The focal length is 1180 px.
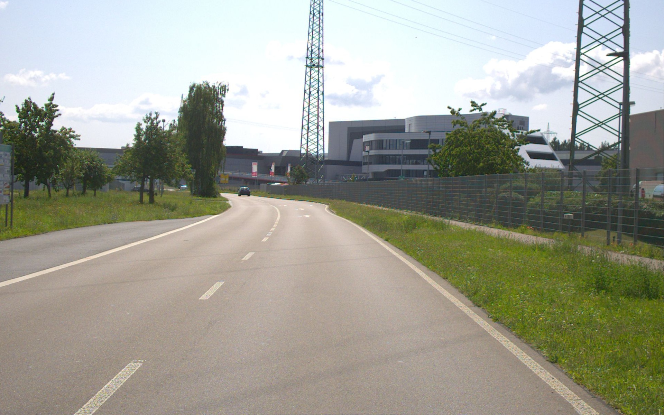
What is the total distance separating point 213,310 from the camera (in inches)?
575

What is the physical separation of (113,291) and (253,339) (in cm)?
578

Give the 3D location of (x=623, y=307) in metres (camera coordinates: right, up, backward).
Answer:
(3.69, -1.30, -14.88)

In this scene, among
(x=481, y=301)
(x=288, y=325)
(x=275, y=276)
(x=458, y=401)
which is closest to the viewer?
(x=458, y=401)

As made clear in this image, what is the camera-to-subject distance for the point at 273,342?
11598mm

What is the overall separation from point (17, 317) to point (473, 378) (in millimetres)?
6112

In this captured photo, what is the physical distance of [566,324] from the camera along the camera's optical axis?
12.3 metres

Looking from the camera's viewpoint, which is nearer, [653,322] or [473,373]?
[473,373]

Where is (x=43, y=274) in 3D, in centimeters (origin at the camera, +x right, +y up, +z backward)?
(-486, -120, -2014)

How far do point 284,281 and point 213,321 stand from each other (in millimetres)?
5803

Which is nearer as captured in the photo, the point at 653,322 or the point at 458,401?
the point at 458,401

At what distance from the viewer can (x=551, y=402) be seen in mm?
8550

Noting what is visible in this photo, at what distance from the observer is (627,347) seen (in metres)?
11.2

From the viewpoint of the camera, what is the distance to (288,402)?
27.4ft

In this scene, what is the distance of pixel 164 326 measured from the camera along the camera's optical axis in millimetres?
12849

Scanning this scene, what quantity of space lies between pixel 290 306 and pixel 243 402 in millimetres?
6756

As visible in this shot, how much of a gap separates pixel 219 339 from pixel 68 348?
1557mm

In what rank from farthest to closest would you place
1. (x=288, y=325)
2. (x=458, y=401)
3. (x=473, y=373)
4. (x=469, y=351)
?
(x=288, y=325) > (x=469, y=351) > (x=473, y=373) > (x=458, y=401)

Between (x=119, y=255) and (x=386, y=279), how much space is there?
8.22 meters

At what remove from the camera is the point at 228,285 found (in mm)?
18146

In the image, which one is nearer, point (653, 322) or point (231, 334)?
point (231, 334)

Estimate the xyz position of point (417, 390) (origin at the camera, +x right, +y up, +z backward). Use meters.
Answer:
(0.66, -1.40, -8.89)

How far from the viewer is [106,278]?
19264mm
